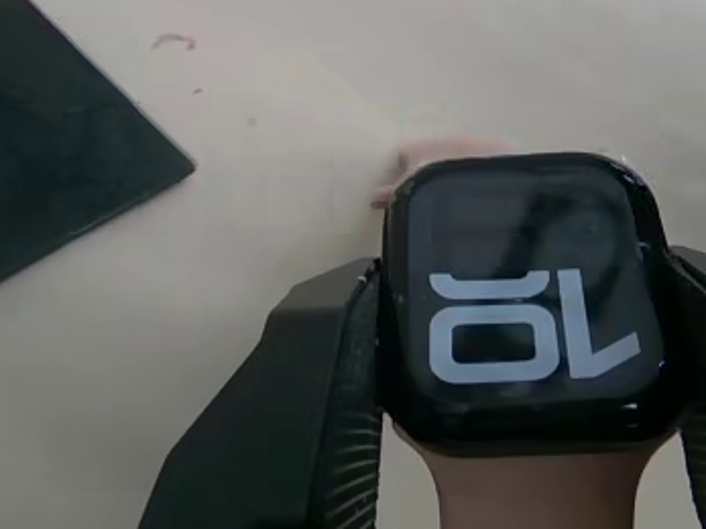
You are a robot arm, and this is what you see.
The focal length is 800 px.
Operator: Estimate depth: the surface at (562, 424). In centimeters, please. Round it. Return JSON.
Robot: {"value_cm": 8}
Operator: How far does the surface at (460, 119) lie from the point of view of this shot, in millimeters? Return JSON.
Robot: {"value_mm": 219}
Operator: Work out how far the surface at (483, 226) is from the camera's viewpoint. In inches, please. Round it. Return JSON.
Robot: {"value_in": 4}
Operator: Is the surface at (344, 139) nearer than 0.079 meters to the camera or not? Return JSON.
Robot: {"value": false}
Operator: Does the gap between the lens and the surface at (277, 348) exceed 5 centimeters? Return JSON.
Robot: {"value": true}
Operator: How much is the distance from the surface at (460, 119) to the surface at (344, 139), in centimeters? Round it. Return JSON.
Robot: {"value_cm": 4}
